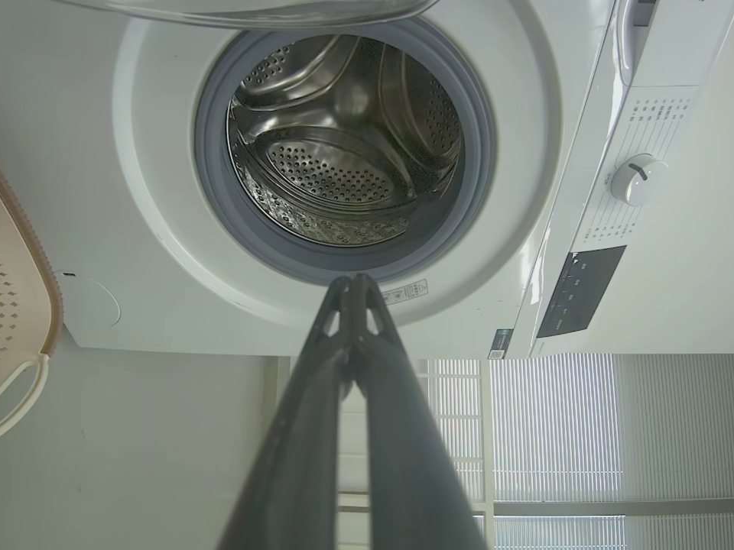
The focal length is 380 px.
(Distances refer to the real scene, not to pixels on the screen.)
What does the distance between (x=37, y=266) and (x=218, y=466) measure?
105.2cm

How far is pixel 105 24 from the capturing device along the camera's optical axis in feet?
1.102

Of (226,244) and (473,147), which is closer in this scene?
(473,147)

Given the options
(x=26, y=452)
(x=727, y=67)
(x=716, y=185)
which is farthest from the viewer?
(x=26, y=452)

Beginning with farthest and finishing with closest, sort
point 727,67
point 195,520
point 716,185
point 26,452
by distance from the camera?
point 195,520 → point 26,452 → point 716,185 → point 727,67

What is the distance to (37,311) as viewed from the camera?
0.426 meters

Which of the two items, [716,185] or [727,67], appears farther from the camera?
[716,185]

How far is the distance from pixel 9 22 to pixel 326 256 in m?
0.420

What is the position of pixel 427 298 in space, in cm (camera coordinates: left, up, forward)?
(-8.5, -3.2, 54.0)

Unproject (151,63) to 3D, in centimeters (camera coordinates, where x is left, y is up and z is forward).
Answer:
(22.1, 21.8, 37.0)

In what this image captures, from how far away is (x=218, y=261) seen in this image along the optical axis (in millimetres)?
513

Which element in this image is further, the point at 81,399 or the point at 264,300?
the point at 81,399

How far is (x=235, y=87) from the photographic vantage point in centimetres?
39.0

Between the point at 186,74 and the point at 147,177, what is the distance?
134 millimetres

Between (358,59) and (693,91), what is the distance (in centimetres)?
52.1

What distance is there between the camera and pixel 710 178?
0.443 metres

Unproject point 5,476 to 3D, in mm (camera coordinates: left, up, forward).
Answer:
(521, -292, 517)

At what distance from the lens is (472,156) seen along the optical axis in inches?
16.47

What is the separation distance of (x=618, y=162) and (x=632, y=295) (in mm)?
237

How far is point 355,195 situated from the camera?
85.0cm

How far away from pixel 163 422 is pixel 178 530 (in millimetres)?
335

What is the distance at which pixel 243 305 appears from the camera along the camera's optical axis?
54.7 centimetres

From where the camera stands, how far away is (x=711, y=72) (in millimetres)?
367
